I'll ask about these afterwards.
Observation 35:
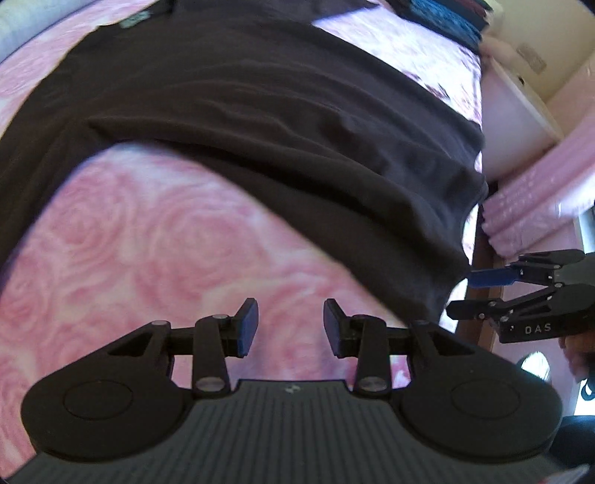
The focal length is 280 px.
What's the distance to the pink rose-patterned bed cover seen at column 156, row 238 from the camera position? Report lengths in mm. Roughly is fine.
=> 210 millimeters
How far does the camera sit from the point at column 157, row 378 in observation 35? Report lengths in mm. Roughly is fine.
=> 58 millimeters
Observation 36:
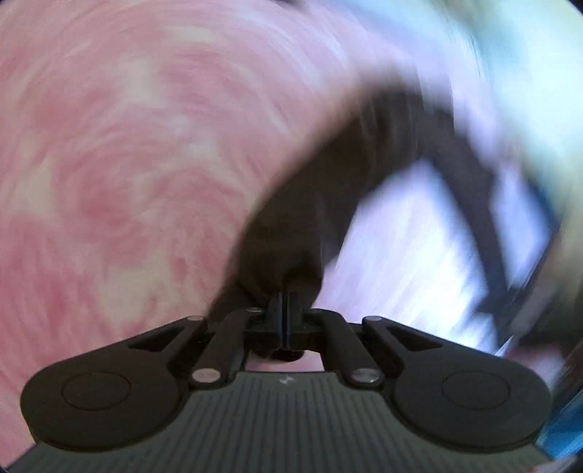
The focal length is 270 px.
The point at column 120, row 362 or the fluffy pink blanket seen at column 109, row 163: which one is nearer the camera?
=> The point at column 120, row 362
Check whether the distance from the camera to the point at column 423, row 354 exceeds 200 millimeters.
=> No
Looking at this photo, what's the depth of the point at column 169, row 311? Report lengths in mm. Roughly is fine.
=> 201 millimeters
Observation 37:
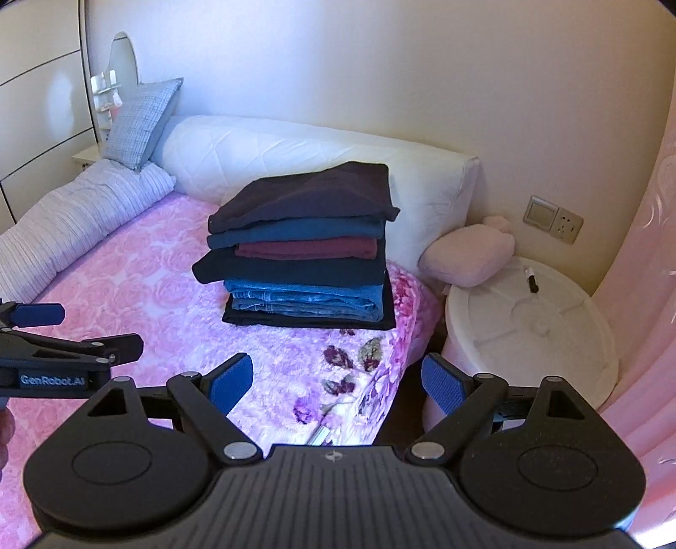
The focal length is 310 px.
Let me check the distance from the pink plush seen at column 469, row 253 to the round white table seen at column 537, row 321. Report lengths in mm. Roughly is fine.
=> 221 millimeters
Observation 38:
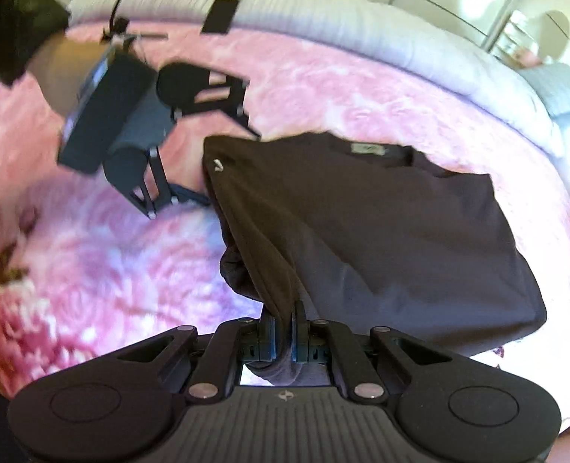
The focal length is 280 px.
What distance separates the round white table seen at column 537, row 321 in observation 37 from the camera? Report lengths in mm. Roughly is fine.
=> 601 millimeters
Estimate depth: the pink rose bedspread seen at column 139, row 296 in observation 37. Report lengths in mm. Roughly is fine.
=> 681 millimeters
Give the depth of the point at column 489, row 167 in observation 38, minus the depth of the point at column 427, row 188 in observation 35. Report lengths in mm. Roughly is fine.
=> 238 millimeters
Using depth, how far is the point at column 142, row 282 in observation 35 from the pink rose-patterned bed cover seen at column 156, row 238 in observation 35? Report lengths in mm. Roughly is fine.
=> 39 millimeters
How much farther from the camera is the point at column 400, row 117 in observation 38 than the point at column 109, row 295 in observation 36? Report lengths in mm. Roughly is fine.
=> 334 millimeters
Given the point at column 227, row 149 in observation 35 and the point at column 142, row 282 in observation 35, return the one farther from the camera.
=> The point at column 227, row 149 in observation 35
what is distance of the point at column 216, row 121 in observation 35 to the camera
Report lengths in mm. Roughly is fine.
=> 259 millimeters
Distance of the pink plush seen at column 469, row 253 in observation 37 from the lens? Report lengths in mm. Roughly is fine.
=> 652 millimeters
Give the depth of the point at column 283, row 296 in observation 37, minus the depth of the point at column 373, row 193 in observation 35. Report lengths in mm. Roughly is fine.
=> 323 millimeters
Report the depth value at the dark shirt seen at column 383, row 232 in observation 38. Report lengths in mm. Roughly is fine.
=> 307 millimeters
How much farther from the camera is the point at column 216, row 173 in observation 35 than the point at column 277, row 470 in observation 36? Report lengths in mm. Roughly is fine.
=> 208 millimeters
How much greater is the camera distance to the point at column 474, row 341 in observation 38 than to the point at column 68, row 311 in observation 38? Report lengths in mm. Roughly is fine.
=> 35 millimeters
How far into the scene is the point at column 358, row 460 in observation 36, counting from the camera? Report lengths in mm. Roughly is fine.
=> 38 millimeters
